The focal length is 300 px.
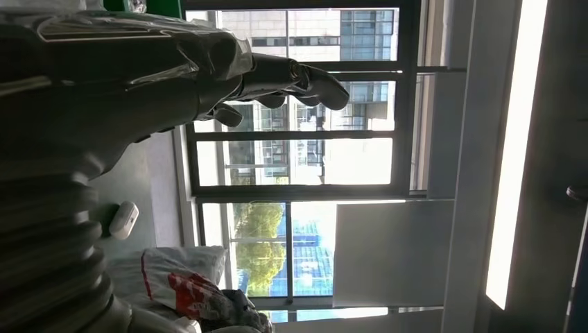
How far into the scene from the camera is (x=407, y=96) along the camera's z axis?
2.17m

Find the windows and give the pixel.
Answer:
(306, 159)

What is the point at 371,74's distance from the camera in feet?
7.08

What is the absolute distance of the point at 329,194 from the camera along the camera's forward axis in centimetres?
239.2
